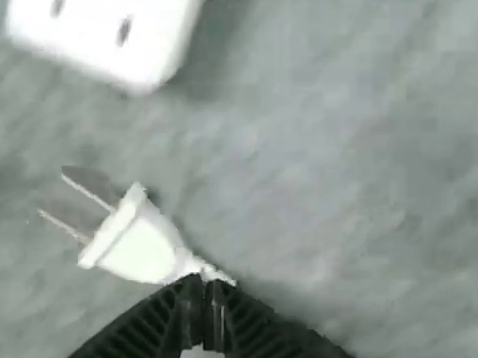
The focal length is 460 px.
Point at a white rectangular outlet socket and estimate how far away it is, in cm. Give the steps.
Position in the image: (121, 25)
Edges: (6, 31), (191, 31)
Size in pixels = 191 - 6 = 185 px
Physical size ≈ 3.3 cm
Depth = focal length · physical size / size in pixels = 460 · 3.3 / 185 = 8.2 cm
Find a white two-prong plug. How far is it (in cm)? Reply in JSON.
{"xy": [135, 242], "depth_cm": 12.0}
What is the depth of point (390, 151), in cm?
11.1
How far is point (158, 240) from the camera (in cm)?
12.0
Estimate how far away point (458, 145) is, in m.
0.110
